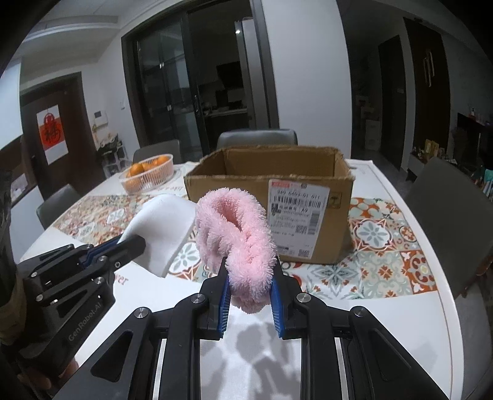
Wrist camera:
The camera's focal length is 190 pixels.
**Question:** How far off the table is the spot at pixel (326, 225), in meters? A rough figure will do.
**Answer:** 0.08

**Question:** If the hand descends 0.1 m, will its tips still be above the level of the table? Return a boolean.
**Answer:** True

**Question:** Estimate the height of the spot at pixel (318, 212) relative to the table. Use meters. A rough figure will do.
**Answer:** 0.10

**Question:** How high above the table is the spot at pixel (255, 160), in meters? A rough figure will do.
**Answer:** 0.12

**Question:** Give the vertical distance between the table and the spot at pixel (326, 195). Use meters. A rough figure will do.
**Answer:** 0.13

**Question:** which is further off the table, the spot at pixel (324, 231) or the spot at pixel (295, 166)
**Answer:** spot at pixel (295, 166)

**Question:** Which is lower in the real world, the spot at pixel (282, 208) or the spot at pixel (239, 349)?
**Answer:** spot at pixel (239, 349)

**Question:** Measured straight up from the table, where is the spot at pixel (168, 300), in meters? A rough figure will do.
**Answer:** 0.00

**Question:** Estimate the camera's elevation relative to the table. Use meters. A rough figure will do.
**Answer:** 0.24

